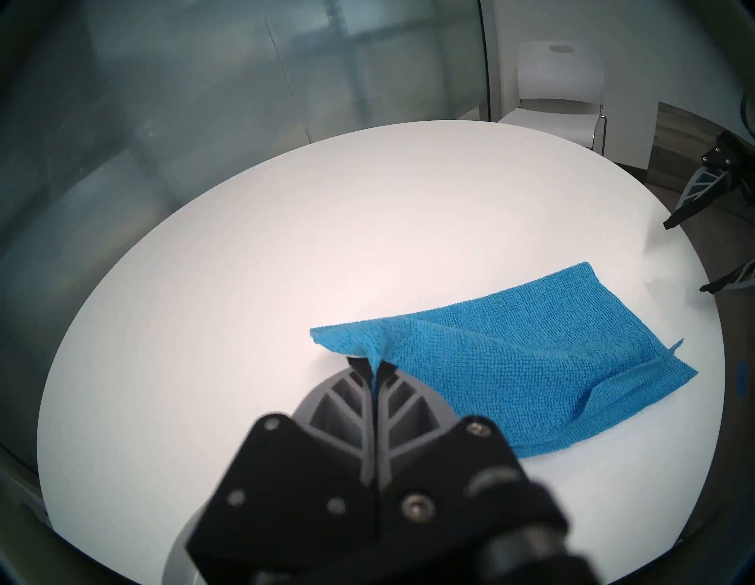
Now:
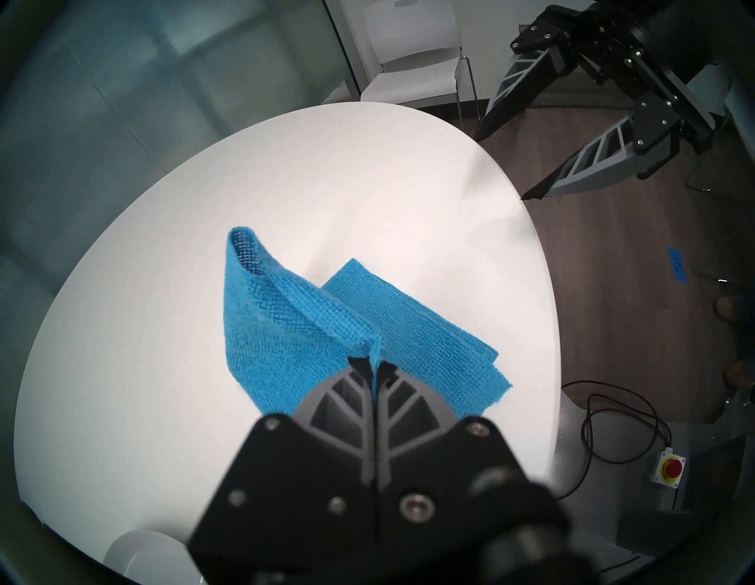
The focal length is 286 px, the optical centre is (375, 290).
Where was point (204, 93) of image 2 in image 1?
[360, 77]
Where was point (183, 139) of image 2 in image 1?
[330, 114]
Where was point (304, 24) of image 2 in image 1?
[461, 41]
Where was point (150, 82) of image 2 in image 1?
[317, 48]
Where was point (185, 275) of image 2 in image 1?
[355, 236]
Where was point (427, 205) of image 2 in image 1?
[619, 249]
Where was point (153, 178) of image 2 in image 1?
[294, 140]
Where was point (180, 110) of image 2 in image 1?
[336, 86]
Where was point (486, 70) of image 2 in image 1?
[618, 135]
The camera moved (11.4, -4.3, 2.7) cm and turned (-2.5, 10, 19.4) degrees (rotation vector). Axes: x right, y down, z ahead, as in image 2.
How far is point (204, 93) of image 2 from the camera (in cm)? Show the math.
In image 1: (360, 77)
Lens distortion: too large to triangulate
Depth by eye ~ 85.2 cm
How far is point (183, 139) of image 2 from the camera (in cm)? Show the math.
In image 1: (330, 114)
Lens distortion: too large to triangulate
Depth by eye ~ 82.6 cm
